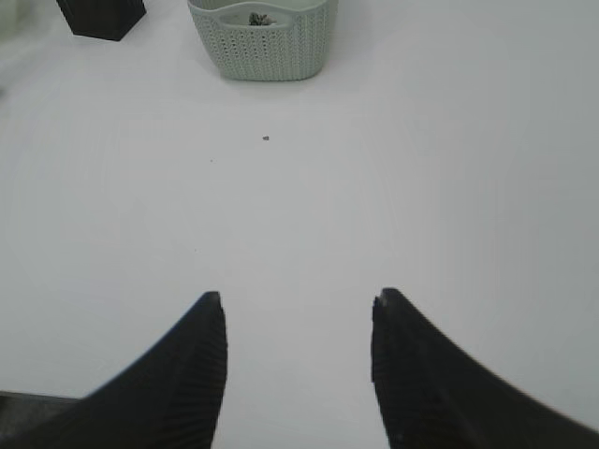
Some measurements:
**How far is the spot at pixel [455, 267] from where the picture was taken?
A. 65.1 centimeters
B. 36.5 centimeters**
B

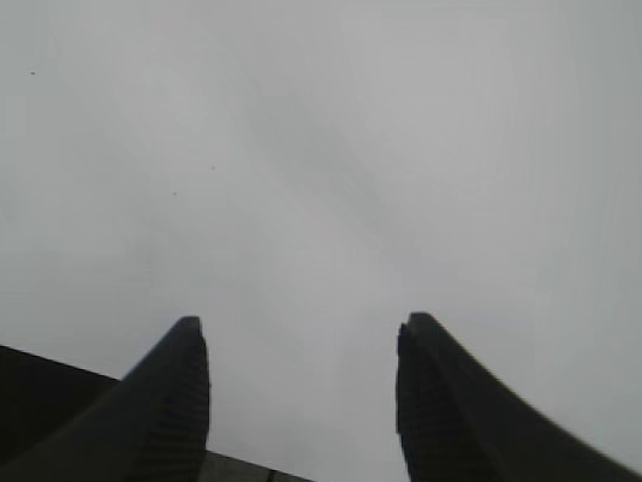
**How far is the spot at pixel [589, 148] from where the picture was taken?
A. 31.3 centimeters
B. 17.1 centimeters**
A

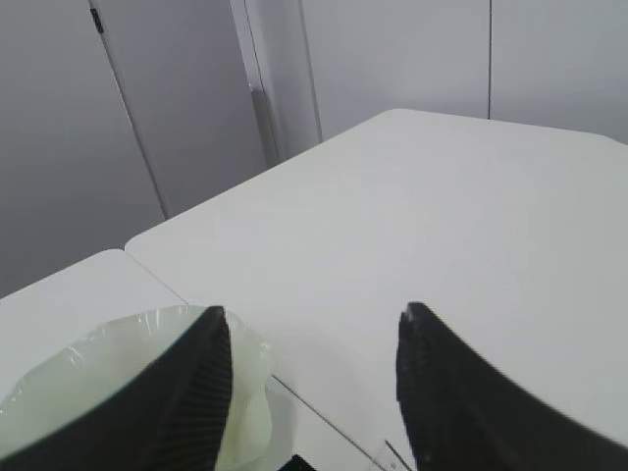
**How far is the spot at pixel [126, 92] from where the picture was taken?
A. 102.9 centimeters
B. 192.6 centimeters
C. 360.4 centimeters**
A

